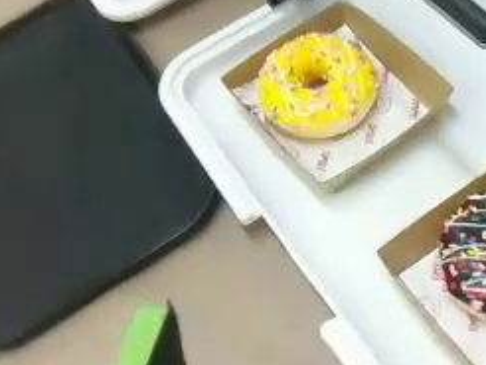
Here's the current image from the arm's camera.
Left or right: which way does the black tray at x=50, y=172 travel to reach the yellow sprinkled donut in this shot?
Right

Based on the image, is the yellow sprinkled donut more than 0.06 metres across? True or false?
True

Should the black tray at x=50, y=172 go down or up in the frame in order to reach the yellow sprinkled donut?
Up

